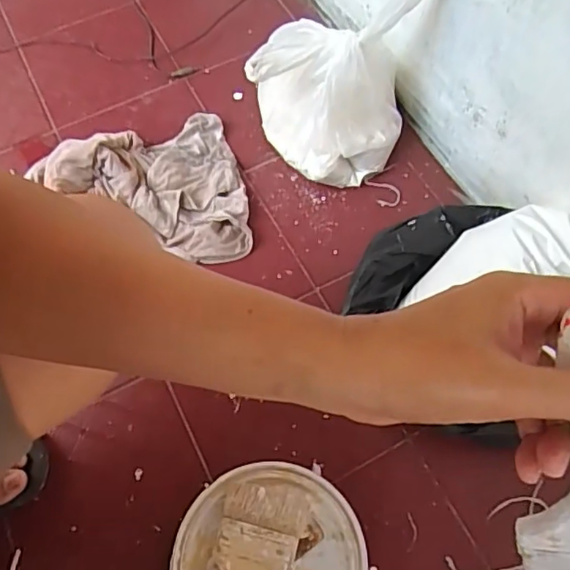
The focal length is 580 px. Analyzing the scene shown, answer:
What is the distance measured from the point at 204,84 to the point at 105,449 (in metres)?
0.551

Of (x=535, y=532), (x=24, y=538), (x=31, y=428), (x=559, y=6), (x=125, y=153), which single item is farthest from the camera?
(x=125, y=153)

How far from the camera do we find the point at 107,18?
3.146ft

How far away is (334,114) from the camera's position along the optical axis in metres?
0.712

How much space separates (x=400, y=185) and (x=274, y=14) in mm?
365

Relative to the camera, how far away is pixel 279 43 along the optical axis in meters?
0.704

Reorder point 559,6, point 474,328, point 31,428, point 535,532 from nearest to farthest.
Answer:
point 474,328 → point 535,532 → point 31,428 → point 559,6

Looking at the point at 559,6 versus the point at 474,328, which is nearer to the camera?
the point at 474,328

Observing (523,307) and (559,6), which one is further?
(559,6)

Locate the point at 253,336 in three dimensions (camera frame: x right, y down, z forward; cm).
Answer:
(-1.5, 2.4, 26.7)

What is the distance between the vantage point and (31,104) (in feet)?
2.902

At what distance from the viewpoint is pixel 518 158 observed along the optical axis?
2.122ft

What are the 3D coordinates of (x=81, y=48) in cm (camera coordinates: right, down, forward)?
(-32.6, -37.9, 93.3)

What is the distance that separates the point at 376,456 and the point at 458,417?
37.9 cm

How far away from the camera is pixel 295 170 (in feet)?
2.524

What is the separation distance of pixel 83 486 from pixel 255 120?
528 mm

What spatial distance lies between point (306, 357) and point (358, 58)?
20.15 inches

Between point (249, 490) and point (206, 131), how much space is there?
479 mm

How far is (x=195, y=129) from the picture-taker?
79.2cm

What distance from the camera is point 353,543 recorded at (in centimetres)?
54.6

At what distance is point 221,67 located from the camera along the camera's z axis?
0.870 meters

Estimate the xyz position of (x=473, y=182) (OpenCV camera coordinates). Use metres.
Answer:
(0.243, -0.132, 0.735)
